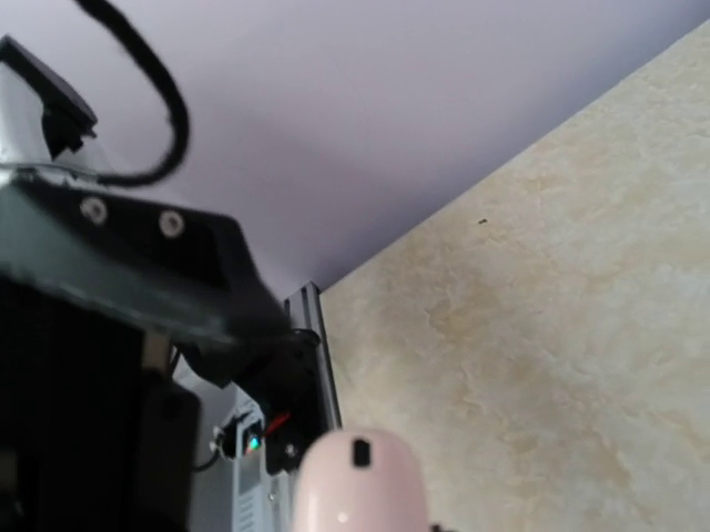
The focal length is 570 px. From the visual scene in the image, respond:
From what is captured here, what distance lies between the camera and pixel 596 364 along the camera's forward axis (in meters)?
0.394

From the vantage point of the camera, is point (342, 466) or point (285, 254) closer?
point (342, 466)

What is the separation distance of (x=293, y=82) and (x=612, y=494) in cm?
56.0

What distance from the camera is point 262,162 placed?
2.336 feet

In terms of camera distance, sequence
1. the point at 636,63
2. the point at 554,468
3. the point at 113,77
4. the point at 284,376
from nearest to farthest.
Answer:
the point at 554,468, the point at 284,376, the point at 113,77, the point at 636,63

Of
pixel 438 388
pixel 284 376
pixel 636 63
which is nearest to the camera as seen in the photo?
pixel 438 388

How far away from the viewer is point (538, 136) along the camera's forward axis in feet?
2.459

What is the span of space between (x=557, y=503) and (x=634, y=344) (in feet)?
0.430

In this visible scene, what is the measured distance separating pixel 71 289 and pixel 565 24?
74.3cm

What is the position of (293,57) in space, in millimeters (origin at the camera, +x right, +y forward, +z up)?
(-68, 657, 253)

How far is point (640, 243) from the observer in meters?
0.453

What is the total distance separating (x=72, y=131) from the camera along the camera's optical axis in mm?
450

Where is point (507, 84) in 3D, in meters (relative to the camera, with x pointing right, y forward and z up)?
(0.207, 0.710, 0.239)

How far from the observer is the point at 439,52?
2.230 ft

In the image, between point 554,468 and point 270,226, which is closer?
point 554,468

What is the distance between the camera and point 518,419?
1.321 ft

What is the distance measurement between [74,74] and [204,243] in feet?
2.009

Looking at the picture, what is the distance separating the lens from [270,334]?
3.60 inches

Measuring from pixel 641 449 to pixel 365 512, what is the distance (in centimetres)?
31.8

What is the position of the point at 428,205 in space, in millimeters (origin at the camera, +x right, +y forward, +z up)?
(109, 773, 84)

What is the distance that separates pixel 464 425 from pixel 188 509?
30.7 centimetres

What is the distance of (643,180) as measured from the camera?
509 mm

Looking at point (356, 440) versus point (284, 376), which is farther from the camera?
point (284, 376)
